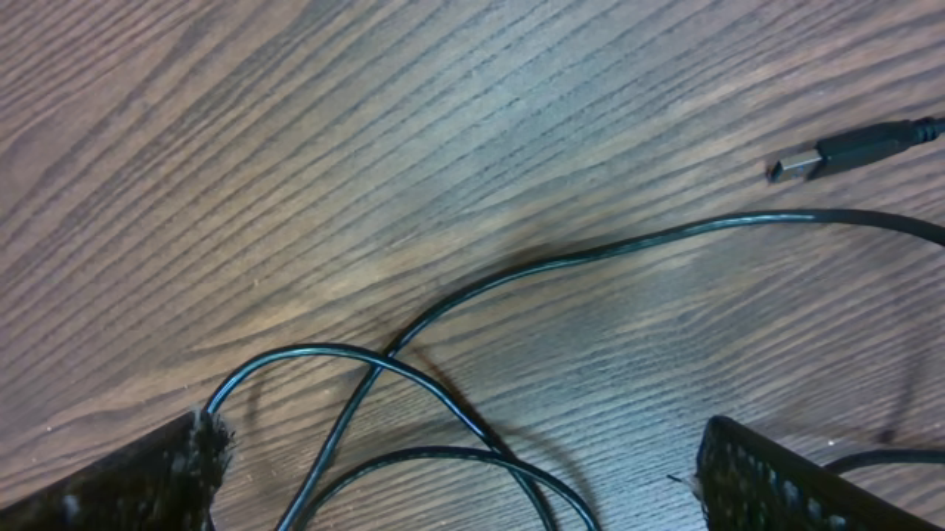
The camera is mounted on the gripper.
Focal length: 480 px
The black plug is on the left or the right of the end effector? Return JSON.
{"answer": "right"}
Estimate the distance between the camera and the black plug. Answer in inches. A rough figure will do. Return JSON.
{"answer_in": 6}
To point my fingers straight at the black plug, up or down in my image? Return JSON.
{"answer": "up"}
